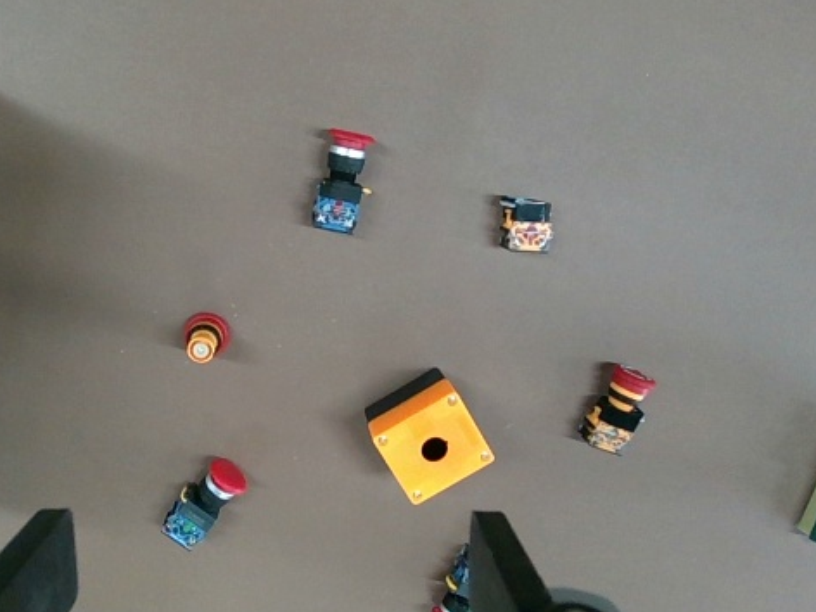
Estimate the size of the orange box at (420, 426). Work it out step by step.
Physical size ~ 9.1 cm
Edge pixels: (398, 389), (454, 483)
Apparent size = sqrt((454 - 398)**2 + (483 - 389)**2) = 109 px
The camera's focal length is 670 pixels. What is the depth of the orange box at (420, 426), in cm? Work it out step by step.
Distance from the camera = focal length * physical size / apparent size = 670 * 9.1 / 109 = 55.9 cm
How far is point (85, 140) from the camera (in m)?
0.528
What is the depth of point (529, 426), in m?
0.612
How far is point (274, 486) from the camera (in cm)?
60.7
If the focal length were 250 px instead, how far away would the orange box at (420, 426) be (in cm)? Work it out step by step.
Distance from the camera = focal length * physical size / apparent size = 250 * 9.1 / 109 = 20.9 cm
